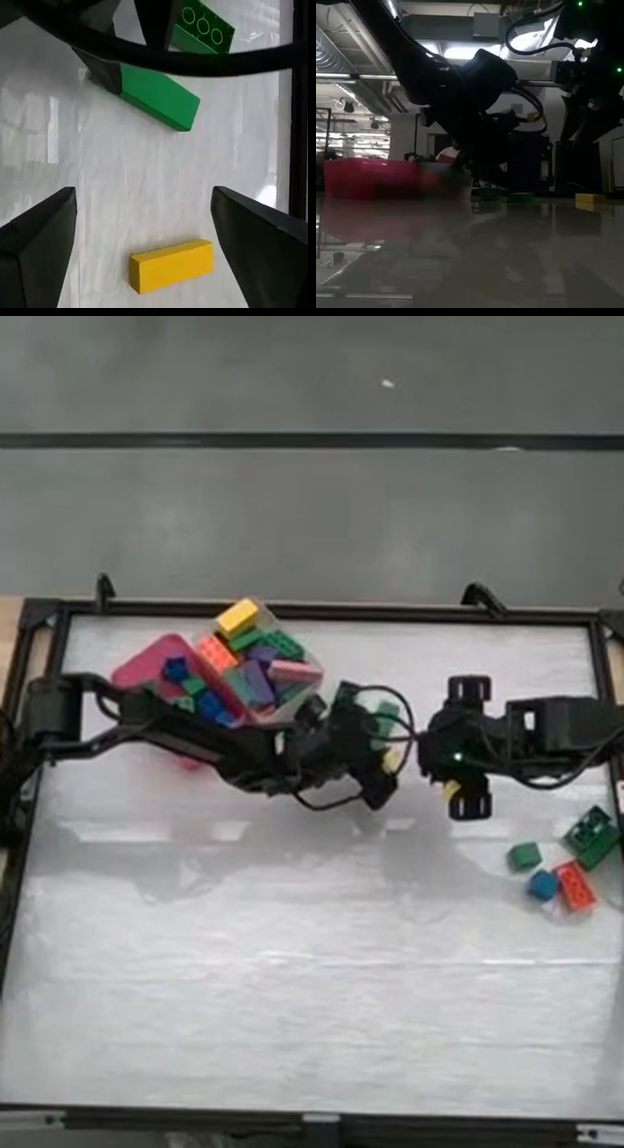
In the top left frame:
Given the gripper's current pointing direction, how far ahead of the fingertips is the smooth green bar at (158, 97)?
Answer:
Around 12 cm
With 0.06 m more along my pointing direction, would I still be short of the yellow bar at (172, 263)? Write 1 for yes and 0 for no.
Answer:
1
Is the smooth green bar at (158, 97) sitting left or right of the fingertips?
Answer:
Right
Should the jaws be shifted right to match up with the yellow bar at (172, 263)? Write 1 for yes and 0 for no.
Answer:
1
